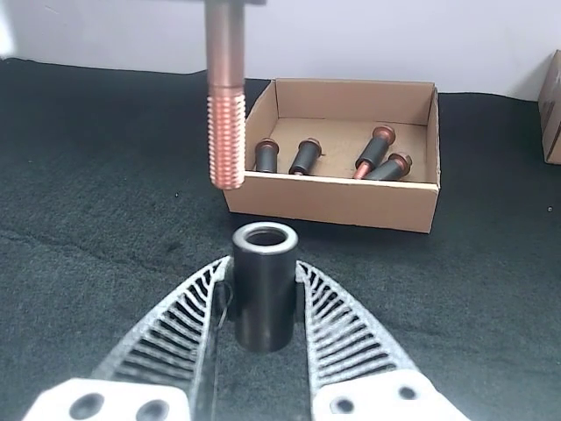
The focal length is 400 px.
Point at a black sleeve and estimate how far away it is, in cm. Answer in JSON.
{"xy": [263, 294], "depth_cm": 11.7}
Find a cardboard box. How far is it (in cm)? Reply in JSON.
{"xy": [337, 199], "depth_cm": 27.7}
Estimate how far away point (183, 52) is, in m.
0.52
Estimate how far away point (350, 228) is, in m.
0.29
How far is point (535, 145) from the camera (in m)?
0.34
